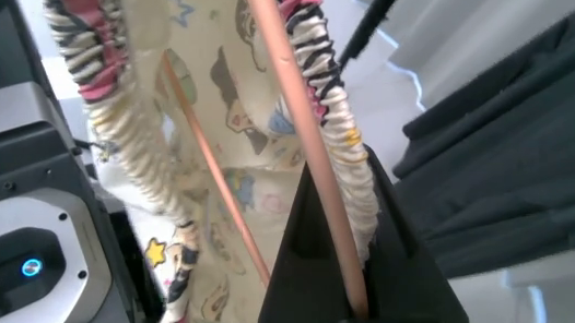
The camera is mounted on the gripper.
Measured from the camera, pixel column 544, row 160 is 40.3 cm away.
Of pixel column 426, row 43 and pixel column 461, row 261, the one with the larger depth is pixel column 426, row 43.
The depth of pixel column 26, row 57 is 39.6 cm.
